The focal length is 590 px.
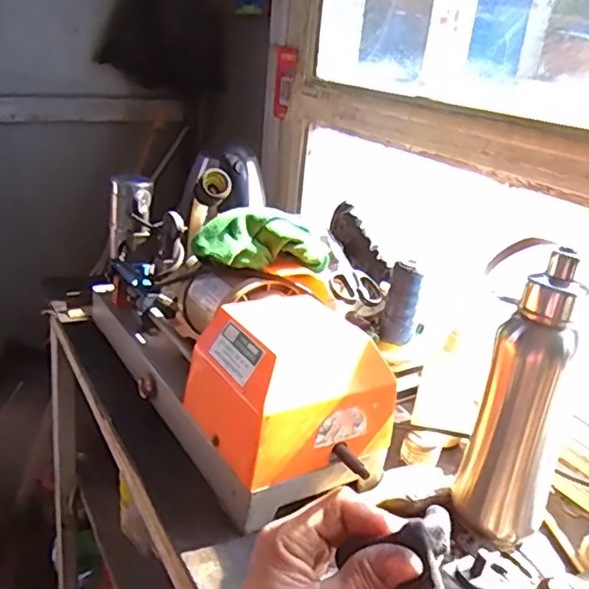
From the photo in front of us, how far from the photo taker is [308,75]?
858 millimetres

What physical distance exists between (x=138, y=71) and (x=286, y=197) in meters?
0.44

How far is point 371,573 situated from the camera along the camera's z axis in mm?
305

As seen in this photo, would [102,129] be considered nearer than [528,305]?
No

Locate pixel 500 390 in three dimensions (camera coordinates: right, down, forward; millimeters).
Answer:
(180, 84, 516)

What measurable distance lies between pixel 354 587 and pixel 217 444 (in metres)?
0.24

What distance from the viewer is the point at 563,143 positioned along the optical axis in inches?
21.67

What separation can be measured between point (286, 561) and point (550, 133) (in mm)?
459

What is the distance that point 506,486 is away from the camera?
0.53 metres

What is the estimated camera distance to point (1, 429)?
1.18 meters

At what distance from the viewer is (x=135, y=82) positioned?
115.0cm

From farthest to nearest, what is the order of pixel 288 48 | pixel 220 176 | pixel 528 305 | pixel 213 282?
pixel 288 48, pixel 220 176, pixel 213 282, pixel 528 305

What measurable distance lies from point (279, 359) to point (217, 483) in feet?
0.45

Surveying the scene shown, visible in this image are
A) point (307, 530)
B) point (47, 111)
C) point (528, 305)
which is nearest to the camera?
point (307, 530)

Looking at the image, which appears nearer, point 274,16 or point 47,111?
point 274,16

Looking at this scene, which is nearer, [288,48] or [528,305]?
[528,305]

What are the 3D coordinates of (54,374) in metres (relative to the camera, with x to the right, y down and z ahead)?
(-0.378, 0.126, 0.931)

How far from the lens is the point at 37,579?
114.3 cm

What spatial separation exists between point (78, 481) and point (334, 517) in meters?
0.79

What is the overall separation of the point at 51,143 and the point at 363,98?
2.155 ft

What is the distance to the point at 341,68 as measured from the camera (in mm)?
826

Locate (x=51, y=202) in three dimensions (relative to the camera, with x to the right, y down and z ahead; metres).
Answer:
(-0.486, -0.184, 1.185)

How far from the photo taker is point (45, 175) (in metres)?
1.15
